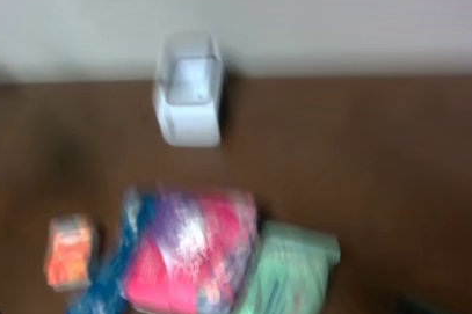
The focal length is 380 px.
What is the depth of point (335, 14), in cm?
50.4
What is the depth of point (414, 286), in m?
0.371
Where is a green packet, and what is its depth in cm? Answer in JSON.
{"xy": [297, 255], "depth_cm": 38.6}
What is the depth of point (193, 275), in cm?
36.6
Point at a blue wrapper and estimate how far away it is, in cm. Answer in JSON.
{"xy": [95, 313], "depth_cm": 40.5}
